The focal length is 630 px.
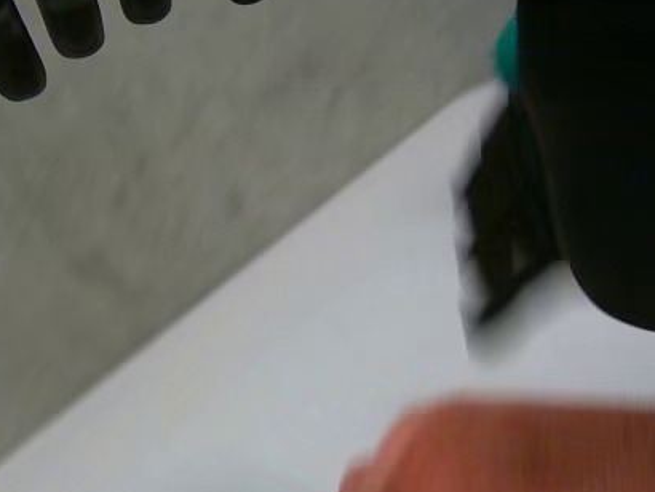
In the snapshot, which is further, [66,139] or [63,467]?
[66,139]

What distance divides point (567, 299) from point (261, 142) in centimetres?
44.1

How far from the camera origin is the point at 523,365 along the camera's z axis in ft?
1.228

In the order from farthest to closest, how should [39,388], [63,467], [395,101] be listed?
[395,101] → [39,388] → [63,467]

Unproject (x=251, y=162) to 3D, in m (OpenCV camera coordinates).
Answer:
(-0.091, -0.100, 0.743)

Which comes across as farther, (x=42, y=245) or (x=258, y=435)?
(x=42, y=245)

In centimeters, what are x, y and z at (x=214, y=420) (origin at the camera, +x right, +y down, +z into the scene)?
(-8.5, 13.1, 46.4)

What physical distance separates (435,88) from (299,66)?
246mm

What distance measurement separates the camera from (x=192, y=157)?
69.4 centimetres

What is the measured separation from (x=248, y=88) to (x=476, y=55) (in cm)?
42.6

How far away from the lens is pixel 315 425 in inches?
16.01

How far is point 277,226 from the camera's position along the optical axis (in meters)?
0.769

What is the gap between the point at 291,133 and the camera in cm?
77.9

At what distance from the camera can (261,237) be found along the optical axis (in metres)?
0.754

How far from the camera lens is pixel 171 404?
517mm

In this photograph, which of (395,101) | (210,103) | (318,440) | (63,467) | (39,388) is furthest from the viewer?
(395,101)

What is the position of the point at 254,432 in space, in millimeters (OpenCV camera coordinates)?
(-50, 128, 429)

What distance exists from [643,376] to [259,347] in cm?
30.0

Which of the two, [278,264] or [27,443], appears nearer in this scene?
[27,443]

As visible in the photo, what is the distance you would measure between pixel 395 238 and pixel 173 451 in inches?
11.15

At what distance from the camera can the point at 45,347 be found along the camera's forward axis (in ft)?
1.966

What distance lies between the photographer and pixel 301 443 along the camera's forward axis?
39.7cm

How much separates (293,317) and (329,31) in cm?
42.6
